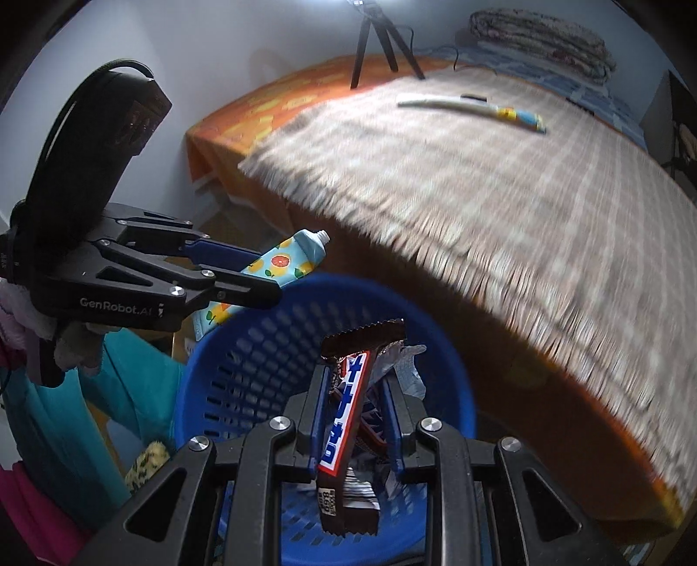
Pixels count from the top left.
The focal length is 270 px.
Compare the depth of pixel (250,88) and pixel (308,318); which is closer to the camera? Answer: pixel (308,318)
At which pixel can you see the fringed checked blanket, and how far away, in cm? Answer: (501,209), 17 cm
